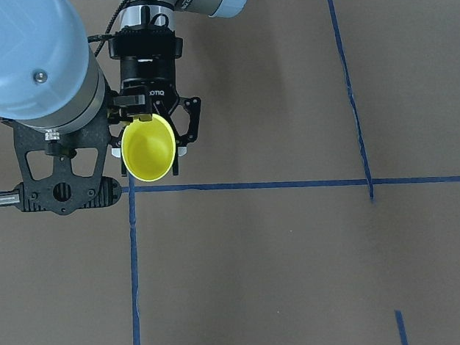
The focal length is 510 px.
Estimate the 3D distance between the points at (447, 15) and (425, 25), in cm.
5.7
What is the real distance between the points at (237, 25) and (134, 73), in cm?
38.7
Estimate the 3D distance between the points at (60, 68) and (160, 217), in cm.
58.3
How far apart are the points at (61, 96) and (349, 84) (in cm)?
76.9
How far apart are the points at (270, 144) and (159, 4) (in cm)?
34.5
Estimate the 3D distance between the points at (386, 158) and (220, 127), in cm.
29.2
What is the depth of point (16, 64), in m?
0.252
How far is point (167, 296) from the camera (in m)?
0.768
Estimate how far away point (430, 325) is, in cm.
76.6
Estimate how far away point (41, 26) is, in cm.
25.5
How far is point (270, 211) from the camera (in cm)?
82.9
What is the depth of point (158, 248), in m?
0.799
